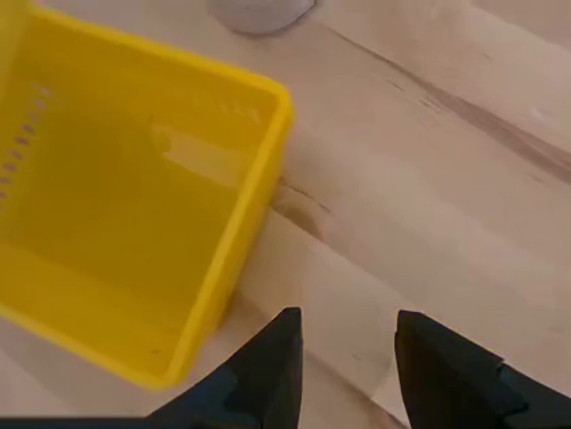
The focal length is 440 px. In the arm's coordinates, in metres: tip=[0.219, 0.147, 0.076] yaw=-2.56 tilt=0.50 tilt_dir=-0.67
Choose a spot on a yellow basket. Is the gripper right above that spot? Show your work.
Yellow basket: pixel (114, 189)
Where the gripper would land: (369, 313)
Error right in the image ≈ -0.129 m
Error up in the image ≈ 0.062 m
Image right, in the arm's axes = (cos(yaw), sin(yaw)) = (cos(-2.56), sin(-2.56)) = (-0.836, -0.549)
Image up, in the arm's axes = (-sin(yaw), cos(yaw)) = (0.549, -0.836)
Move = error right * image right + error up * image up = -0.129 * (-0.836, -0.549) + 0.062 * (0.549, -0.836) = (0.142, 0.019) m
Goal = tip + move = (0.219, 0.147) + (0.142, 0.019) = (0.361, 0.166) m
Length of the move = sqrt(0.142^2 + 0.019^2) = 0.143 m
Lined up (within 0.02 m)? 0.143 >= 0.02, so no
